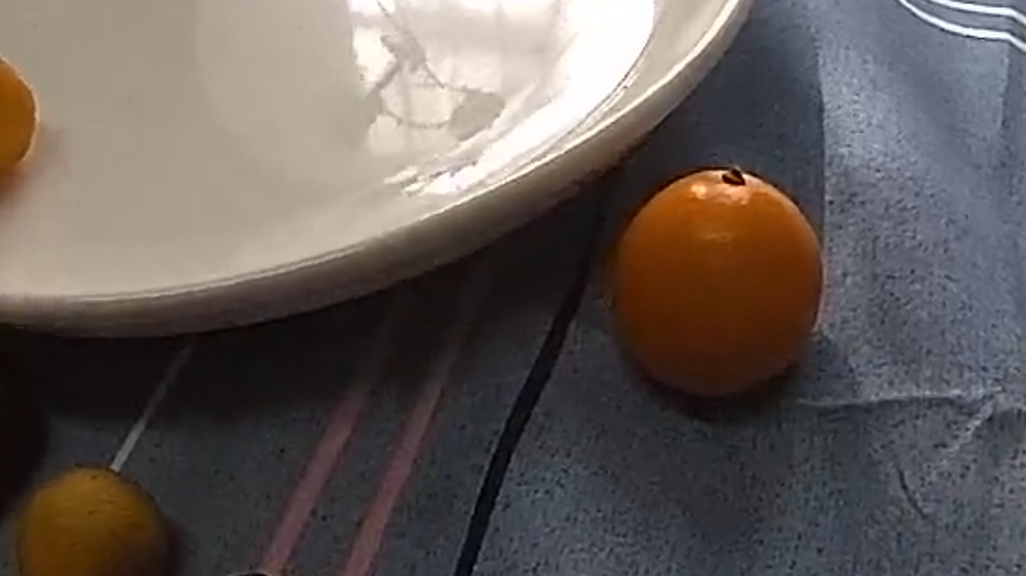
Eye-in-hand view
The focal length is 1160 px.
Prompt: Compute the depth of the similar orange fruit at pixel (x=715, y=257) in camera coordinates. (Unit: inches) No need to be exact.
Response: 7 in

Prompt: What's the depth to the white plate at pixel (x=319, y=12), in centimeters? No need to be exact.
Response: 29 cm

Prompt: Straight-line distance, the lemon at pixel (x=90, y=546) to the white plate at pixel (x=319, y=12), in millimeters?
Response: 168 mm

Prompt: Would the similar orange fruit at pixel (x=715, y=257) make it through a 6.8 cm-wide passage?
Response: yes

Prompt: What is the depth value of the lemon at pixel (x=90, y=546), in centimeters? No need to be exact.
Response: 17 cm

